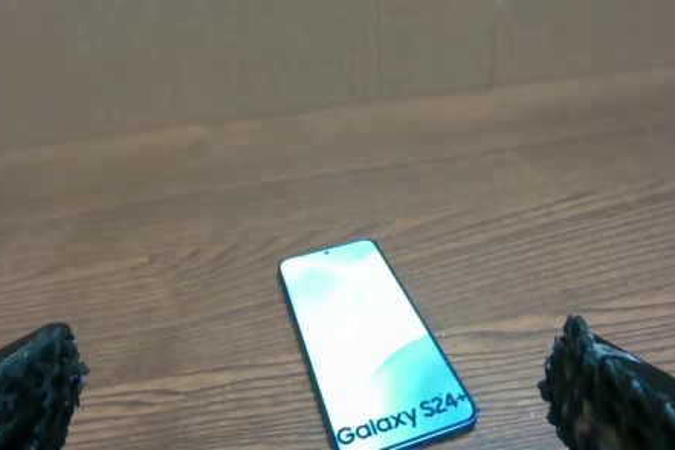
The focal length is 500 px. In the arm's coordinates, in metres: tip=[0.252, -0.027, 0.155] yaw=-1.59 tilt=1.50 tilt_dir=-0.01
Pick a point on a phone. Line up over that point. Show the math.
Phone: pixel (394, 398)
Where the gripper would land: below the picture
Offset right in the picture ≈ 0.027 m
Offset up in the picture ≈ 0.101 m
Picture right, in the arm's axes = (cos(yaw), sin(yaw)) = (cos(-1.59), sin(-1.59)) = (-0.019, -1.000)
Picture up, in the arm's axes = (-sin(yaw), cos(yaw)) = (1.000, -0.019)
Move = offset right * picture right + offset up * picture up = 0.027 * (-0.019, -1.000) + 0.101 * (1.000, -0.019) = (0.100, -0.029) m
New position = tip + move = (0.252, -0.027) + (0.100, -0.029) = (0.352, -0.056) m
Distance to move = sqrt(0.100^2 + (-0.029)^2) = 0.104 m
Lined up before the move (within 0.02 m)? 0.104 >= 0.02, so no
